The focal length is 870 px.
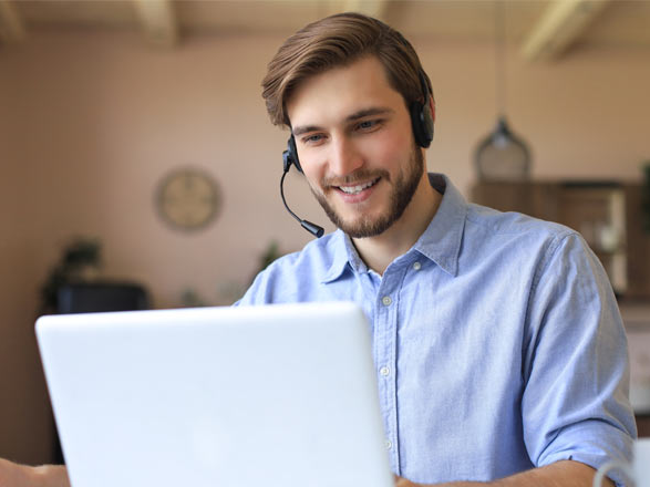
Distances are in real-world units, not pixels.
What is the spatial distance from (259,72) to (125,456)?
5094 mm

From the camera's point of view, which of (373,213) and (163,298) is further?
(163,298)

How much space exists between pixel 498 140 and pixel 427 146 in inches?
124

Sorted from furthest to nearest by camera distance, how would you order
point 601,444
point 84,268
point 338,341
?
1. point 84,268
2. point 601,444
3. point 338,341

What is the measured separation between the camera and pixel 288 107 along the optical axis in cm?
145

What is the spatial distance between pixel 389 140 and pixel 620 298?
465 centimetres

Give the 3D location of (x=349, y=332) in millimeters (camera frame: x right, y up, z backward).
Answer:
(22, -82, -798)

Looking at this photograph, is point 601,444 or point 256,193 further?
point 256,193

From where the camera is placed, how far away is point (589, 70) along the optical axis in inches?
238

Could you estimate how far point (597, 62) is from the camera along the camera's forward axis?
6.05 metres

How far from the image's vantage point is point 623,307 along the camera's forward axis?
5.85 meters

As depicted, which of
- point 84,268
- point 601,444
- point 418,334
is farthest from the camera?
point 84,268

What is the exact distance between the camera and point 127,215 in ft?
18.4

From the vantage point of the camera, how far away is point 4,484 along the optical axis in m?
1.18

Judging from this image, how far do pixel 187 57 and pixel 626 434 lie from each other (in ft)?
16.4

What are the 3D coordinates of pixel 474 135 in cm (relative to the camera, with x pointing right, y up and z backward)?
(100, 73, -585)

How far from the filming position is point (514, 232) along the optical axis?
4.50 ft

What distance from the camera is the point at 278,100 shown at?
143 centimetres

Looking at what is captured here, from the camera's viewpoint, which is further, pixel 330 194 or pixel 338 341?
pixel 330 194

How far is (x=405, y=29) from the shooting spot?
5.77 metres

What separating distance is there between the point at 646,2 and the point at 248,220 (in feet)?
9.19

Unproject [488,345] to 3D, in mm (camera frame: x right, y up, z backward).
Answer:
(244, -152, -1295)

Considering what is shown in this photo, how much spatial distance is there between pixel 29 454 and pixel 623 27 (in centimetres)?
470
